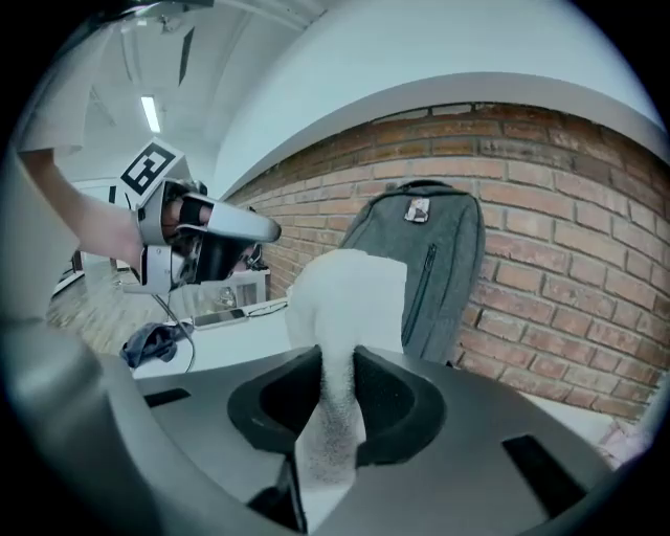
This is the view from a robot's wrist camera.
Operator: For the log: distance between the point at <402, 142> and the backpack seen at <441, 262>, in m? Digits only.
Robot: 0.387
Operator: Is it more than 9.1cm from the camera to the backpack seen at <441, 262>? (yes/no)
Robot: yes
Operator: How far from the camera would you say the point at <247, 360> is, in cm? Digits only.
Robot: 28.6
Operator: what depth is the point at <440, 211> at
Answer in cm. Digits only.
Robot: 25.8
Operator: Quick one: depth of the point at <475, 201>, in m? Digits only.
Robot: 0.220
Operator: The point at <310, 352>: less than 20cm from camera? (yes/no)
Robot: yes
